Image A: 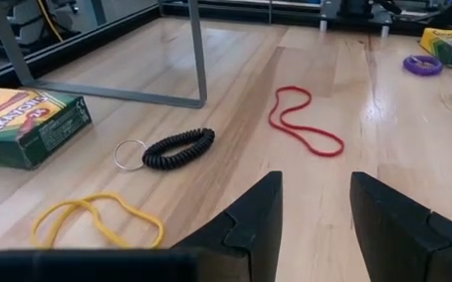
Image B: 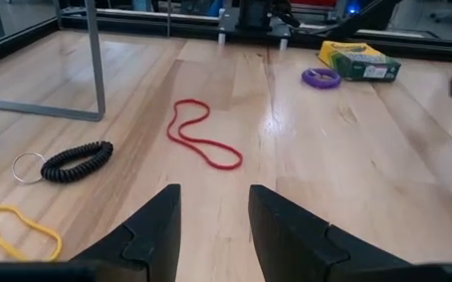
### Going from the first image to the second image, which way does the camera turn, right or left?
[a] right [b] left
a

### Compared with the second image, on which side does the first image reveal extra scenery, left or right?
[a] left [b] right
a

